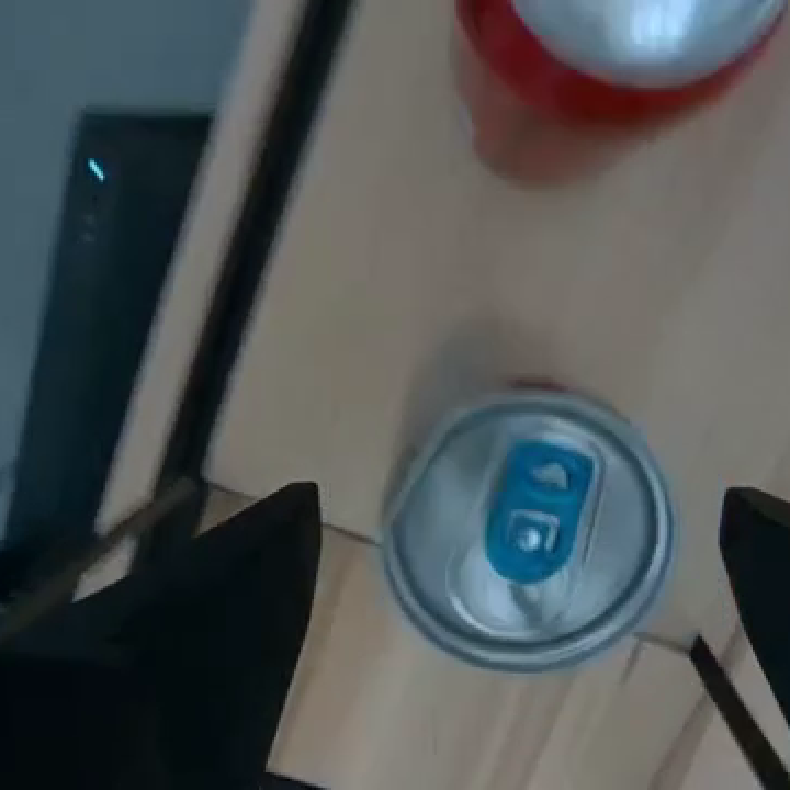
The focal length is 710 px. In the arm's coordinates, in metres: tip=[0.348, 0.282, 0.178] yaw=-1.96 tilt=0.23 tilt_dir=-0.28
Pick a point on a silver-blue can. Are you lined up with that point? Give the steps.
Silver-blue can: at (532, 518)
Going straight down, the gripper lands at: (538, 508)
Gap right in the picture ≈ -0.001 m
Gap up in the picture ≈ -0.002 m
Picture right, in the arm's axes = (cos(yaw), sin(yaw)) = (cos(-1.96), sin(-1.96)) = (-0.379, -0.925)
Picture up, in the arm's axes = (-sin(yaw), cos(yaw)) = (0.925, -0.379)
Move = gap right × picture right + gap up × picture up = -0.001 × (-0.379, -0.925) + (-0.002) × (0.925, -0.379) = (-0.001, 0.002) m
Goal = tip + move = (0.348, 0.282) + (-0.001, 0.002) = (0.347, 0.284) m
Length of the move = √((-0.001)² + 0.002²) = 0.002 m
Lined up (within 0.02 m)? 0.002 < 0.02, so yes
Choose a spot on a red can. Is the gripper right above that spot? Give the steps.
Red can: at (582, 69)
Going straight down, the gripper lands at: (538, 508)
Gap right in the picture ≈ 0.008 m
Gap up in the picture ≈ 0.073 m
Picture right, in the arm's axes = (cos(yaw), sin(yaw)) = (cos(-1.96), sin(-1.96)) = (-0.379, -0.925)
Picture up, in the arm's axes = (-sin(yaw), cos(yaw)) = (0.925, -0.379)
Move = gap right × picture right + gap up × picture up = 0.008 × (-0.379, -0.925) + 0.073 × (0.925, -0.379) = (0.064, -0.035) m
Goal = tip + move = (0.348, 0.282) + (0.064, -0.035) = (0.412, 0.247) m
Length of the move = √(0.064² + (-0.035)²) = 0.073 m
Lined up (within 0.02 m)? 0.073 ≥ 0.02, so no
